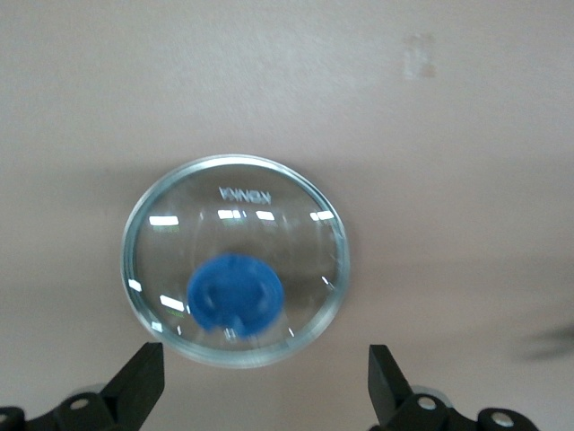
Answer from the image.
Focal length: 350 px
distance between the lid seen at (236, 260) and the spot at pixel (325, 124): 0.117 m
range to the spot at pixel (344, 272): 0.279 m
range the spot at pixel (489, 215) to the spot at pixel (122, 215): 0.288 m
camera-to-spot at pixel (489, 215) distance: 0.283 m
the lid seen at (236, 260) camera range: 0.216 m
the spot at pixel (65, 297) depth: 0.266 m
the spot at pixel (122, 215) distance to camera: 0.254 m
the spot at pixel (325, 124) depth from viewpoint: 0.252 m
